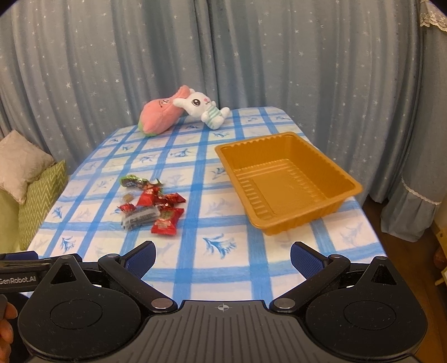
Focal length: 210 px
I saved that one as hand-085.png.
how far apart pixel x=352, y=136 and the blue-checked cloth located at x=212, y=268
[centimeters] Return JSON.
{"answer_cm": 116.0}
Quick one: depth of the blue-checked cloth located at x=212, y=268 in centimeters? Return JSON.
{"answer_cm": 31.5}
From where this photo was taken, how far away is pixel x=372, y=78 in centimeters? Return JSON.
{"answer_cm": 77.3}
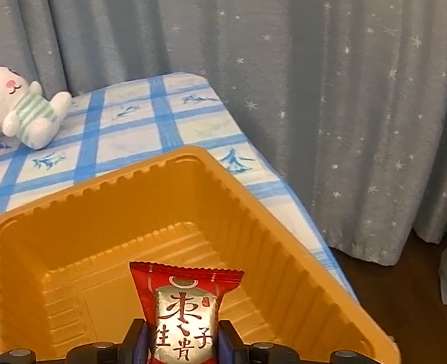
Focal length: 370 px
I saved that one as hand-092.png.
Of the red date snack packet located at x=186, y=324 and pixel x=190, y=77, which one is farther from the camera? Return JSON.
{"answer": "pixel x=190, y=77"}
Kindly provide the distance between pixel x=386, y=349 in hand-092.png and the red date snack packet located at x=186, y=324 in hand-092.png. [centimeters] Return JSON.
{"answer_cm": 11.5}
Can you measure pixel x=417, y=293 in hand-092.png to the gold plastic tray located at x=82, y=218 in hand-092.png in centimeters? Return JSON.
{"answer_cm": 121.8}
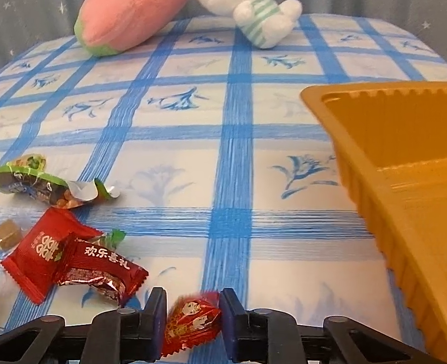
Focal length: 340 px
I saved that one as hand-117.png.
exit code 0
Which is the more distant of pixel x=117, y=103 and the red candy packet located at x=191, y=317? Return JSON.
{"answer": "pixel x=117, y=103"}
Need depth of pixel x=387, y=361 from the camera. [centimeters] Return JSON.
{"answer_cm": 6.9}
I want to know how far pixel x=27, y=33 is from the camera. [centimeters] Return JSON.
{"answer_cm": 71.2}
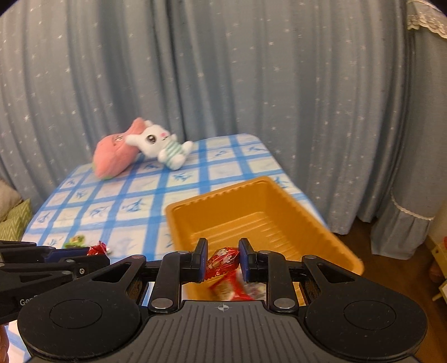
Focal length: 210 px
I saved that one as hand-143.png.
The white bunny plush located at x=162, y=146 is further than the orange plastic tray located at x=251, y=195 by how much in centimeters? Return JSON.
{"answer_cm": 15.7}
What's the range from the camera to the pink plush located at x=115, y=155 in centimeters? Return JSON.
{"answer_cm": 57.9}
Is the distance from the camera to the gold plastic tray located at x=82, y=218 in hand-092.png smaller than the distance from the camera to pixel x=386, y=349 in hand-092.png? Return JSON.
{"answer": false}
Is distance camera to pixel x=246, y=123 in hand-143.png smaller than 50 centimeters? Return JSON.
{"answer": false}
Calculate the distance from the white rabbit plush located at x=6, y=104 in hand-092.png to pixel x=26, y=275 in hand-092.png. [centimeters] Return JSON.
{"answer_cm": 31.5}
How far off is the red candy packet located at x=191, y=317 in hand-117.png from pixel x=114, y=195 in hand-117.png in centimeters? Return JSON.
{"answer_cm": 15.0}
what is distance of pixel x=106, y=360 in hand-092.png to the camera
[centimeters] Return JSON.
{"answer_cm": 8.5}
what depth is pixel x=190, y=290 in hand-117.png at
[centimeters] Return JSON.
{"answer_cm": 19.4}
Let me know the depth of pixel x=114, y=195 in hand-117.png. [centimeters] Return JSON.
{"answer_cm": 25.2}
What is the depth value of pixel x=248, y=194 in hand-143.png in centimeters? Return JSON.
{"answer_cm": 41.3}
